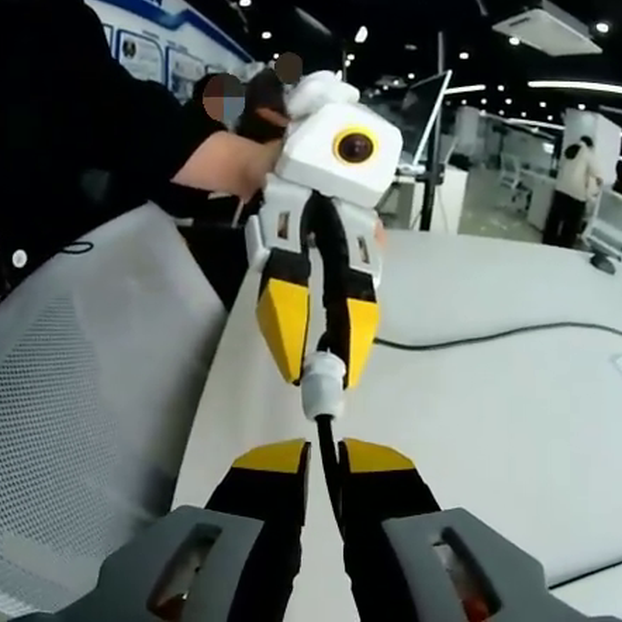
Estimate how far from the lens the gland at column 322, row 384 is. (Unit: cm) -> 12.8 centimetres or so.
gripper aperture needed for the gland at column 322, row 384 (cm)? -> I'd estimate 1.9 centimetres.
